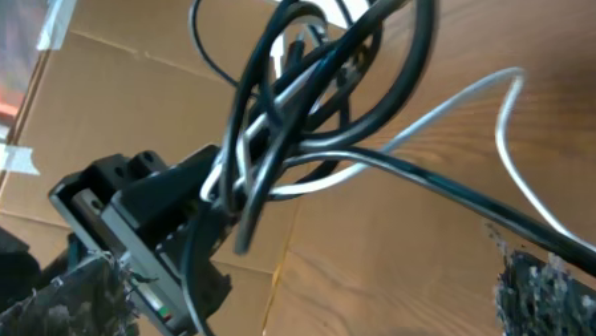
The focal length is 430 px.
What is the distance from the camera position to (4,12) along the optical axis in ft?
2.777

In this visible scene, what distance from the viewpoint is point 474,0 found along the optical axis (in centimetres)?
54.2

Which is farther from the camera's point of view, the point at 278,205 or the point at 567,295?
the point at 278,205

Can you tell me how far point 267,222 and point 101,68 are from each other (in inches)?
19.10

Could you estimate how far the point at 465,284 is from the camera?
427 millimetres

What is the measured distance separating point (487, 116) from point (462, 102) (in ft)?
0.108

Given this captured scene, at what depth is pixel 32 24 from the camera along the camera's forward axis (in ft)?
2.815

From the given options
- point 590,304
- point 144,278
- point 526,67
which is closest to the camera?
point 590,304

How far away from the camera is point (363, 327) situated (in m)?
0.585

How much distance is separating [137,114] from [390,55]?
533mm

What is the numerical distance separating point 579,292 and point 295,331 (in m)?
0.783

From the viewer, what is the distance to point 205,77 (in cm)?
94.1

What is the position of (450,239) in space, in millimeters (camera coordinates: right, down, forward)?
(163, 76, 464)

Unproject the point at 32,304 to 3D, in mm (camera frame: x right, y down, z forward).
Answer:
(-48, 25, 79)

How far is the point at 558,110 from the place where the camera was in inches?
14.67

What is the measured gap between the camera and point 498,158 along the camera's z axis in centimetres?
42.7

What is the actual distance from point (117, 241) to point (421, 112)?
477 mm

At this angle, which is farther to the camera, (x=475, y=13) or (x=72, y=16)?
(x=72, y=16)

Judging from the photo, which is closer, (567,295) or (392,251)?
(567,295)

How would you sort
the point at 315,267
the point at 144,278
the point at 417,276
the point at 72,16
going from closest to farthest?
the point at 144,278 < the point at 417,276 < the point at 315,267 < the point at 72,16

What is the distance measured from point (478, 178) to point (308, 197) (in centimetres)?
52.8

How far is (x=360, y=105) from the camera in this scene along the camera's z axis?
0.809 meters

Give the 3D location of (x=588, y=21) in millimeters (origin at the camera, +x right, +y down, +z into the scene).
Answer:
(254, -127, 364)
